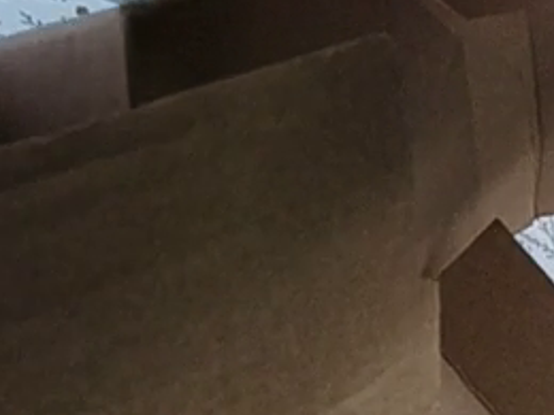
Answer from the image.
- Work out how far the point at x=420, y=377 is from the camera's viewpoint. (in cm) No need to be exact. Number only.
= 10
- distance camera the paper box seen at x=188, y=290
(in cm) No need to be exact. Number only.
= 7
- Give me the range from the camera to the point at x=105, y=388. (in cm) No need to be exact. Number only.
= 7
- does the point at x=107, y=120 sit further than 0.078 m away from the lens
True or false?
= false
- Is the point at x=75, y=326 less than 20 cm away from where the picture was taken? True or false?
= true
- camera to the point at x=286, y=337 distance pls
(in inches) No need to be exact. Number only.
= 3
